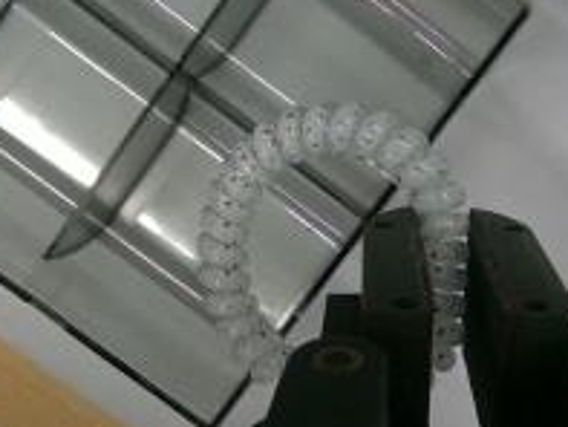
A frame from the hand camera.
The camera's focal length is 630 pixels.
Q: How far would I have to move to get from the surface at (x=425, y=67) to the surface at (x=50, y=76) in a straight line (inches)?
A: 4.3 in
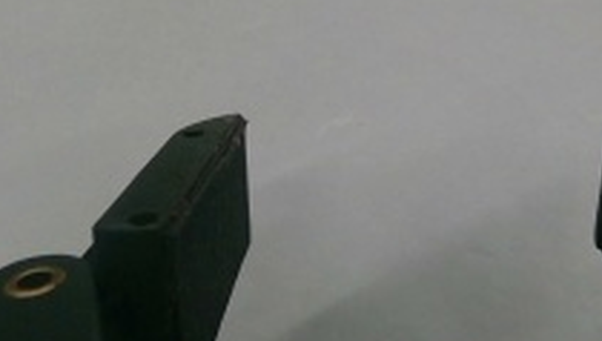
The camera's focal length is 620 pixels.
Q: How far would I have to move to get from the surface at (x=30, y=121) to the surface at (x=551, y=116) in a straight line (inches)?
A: 5.0 in
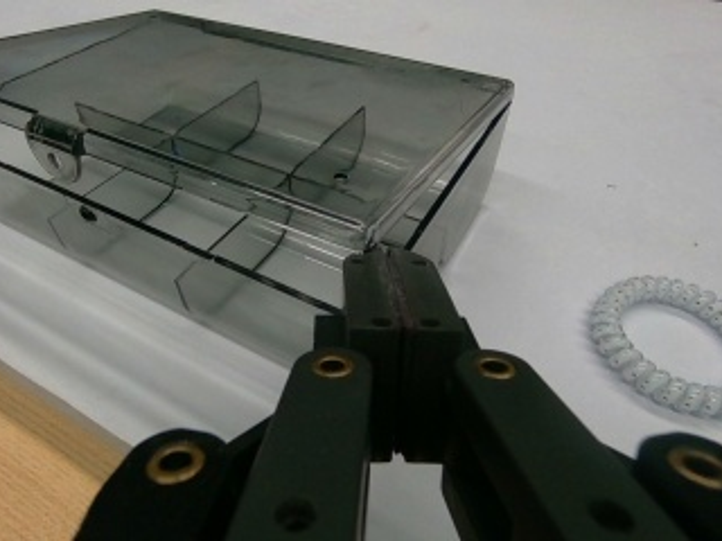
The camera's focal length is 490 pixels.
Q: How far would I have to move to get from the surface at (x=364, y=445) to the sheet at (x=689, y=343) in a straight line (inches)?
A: 5.9 in
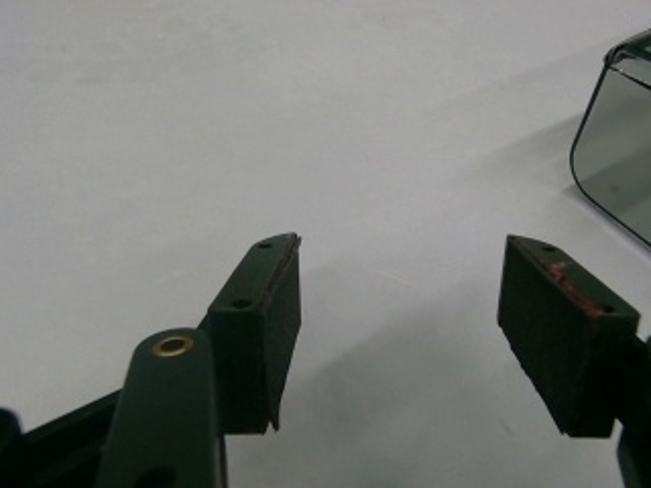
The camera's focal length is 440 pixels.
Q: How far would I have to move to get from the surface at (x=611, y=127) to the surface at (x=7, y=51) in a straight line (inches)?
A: 11.1 in
